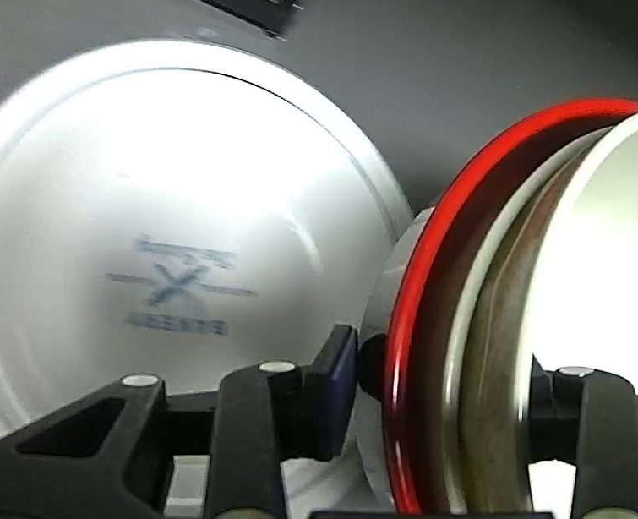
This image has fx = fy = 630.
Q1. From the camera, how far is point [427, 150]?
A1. 33.2 centimeters

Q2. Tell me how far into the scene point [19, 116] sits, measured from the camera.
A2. 22.1 centimeters

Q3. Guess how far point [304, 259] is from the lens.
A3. 27.7 centimeters

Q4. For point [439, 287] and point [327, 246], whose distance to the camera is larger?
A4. Point [327, 246]

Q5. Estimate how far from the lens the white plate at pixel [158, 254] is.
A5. 26.0 centimeters

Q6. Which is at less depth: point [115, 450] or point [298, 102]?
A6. Point [115, 450]

